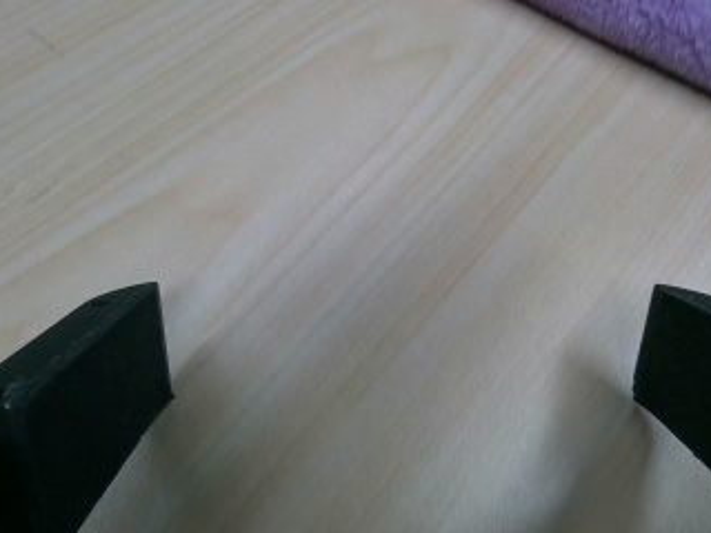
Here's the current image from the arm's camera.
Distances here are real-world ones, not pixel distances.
[request] Next, the distance between pixel [7, 280] and pixel [412, 287]. Reply in plain English.
[reply] As the crow flies, pixel [7, 280] to pixel [412, 287] is 3.6 in.
[request] Can you tell me which is farther away, pixel [278, 327] or the towel at pixel [709, 43]? Reply in plain English.
[reply] Seen from the camera, of pixel [278, 327] and the towel at pixel [709, 43] the further one is the towel at pixel [709, 43].
[request] Find the real distance, not the image one, between the towel at pixel [709, 43] and pixel [278, 327]. Reply in plain English.
[reply] The vector from the towel at pixel [709, 43] to pixel [278, 327] has a length of 5.3 in.
